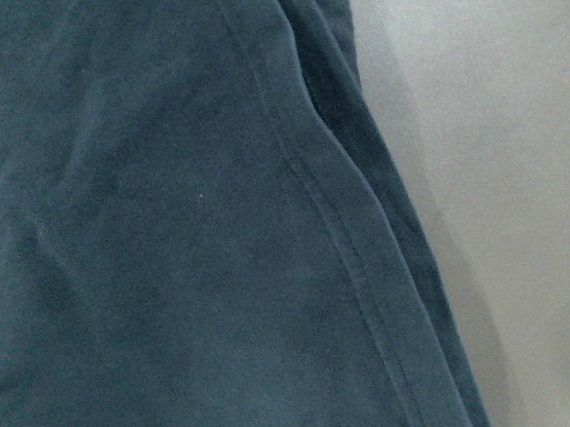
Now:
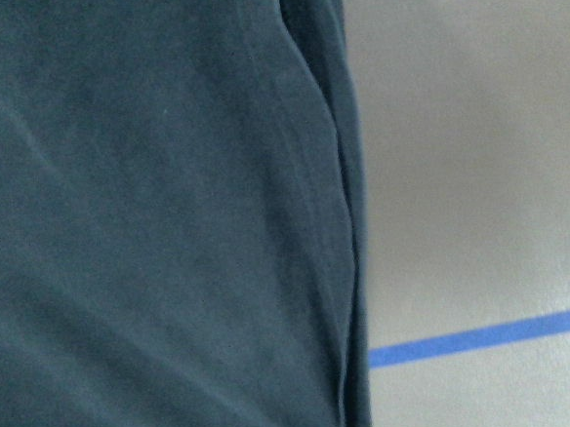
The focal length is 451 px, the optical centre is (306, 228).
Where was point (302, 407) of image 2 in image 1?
out of view
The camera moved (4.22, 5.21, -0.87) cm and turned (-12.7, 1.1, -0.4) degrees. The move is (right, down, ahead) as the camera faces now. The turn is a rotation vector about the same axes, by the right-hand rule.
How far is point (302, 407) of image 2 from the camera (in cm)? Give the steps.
Same point in image 1: out of view, so can't triangulate
Estimated depth ≈ 16.0 cm
